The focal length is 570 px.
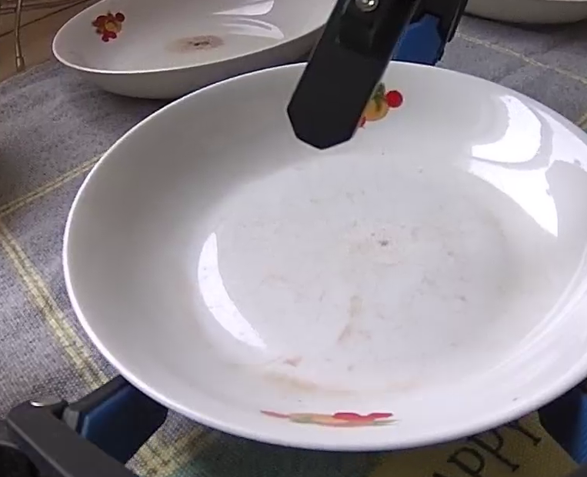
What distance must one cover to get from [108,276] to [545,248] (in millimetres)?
135

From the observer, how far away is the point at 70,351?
0.18 meters

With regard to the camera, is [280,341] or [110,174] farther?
[110,174]

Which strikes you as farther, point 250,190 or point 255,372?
point 250,190

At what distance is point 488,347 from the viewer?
0.15m

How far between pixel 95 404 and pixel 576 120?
0.27m

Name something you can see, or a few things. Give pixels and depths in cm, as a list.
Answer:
- fruit-patterned plate (361, 250): 18.5 cm
- grey checked cloth (0, 250): 22.5 cm

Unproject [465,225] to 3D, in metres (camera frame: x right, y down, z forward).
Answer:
(0.059, -0.005, 0.190)

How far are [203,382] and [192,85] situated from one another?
187 mm

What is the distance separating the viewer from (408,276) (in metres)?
0.17

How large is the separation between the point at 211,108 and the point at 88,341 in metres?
0.10

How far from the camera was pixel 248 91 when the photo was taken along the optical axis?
222 mm

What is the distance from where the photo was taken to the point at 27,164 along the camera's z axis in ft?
0.90

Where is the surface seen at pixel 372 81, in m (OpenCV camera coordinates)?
(0.019, -0.038, 0.135)

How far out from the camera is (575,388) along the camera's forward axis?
0.352 feet

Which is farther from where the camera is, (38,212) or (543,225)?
(38,212)

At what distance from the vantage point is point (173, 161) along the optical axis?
20.1 cm

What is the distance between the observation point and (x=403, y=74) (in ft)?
0.74
